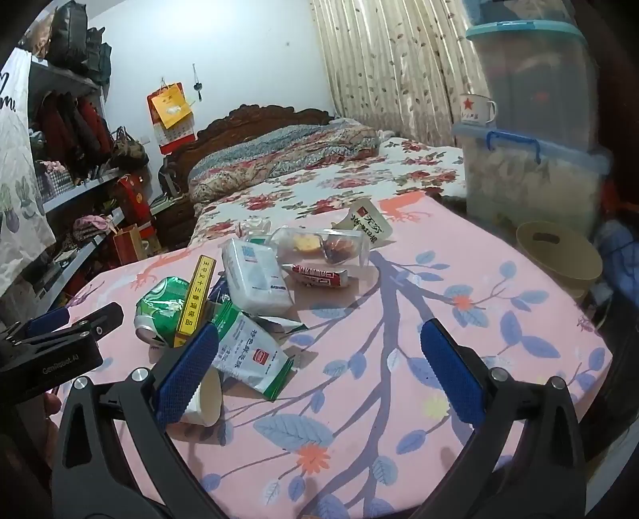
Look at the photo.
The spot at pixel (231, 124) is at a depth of 6.6 feet.
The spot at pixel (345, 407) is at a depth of 0.6 feet.
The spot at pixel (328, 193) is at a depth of 3.2 feet.
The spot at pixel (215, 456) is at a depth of 0.5 feet.
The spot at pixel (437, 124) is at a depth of 4.2 feet.
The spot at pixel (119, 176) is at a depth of 4.9 feet.
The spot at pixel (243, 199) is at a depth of 4.0 feet.
